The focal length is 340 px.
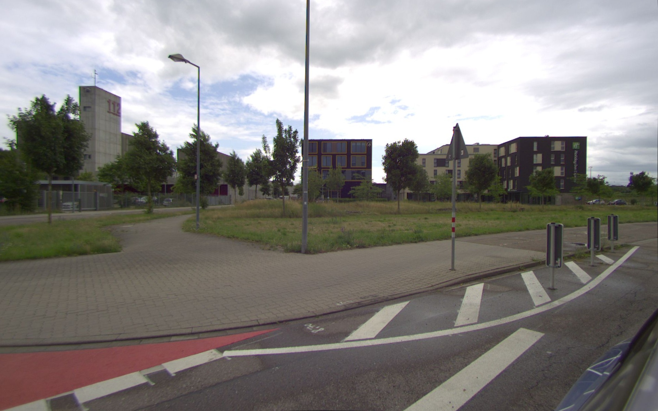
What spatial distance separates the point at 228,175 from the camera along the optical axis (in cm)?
4832

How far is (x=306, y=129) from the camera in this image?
8952 millimetres

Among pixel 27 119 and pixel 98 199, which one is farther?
pixel 98 199

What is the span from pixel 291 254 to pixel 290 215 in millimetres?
16929

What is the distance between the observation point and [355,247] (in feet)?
32.4

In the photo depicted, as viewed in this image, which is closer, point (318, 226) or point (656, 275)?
point (656, 275)

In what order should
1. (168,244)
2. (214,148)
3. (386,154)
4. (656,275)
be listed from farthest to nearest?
(214,148), (386,154), (168,244), (656,275)

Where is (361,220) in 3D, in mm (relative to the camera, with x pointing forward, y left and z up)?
(22005, -2365, -1202)

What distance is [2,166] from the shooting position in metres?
27.9

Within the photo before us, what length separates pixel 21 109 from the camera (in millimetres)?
16256

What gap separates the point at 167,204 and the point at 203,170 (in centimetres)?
1736

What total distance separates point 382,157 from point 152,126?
67.1ft

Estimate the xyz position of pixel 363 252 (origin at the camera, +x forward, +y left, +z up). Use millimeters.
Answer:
(8951, -1009, -1302)

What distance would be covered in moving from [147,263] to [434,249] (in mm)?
7315

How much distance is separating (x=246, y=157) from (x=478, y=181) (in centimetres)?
3761

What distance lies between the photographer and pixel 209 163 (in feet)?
123

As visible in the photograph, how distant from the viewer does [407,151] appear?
32513 millimetres

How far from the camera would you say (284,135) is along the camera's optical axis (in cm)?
2592

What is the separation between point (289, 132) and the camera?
2442cm

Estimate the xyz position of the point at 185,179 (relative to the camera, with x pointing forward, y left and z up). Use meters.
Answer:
(37.84, 15.41, 2.35)

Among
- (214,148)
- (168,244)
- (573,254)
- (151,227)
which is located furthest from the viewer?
(214,148)

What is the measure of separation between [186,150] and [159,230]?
2411 centimetres

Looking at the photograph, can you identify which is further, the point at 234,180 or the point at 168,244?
the point at 234,180
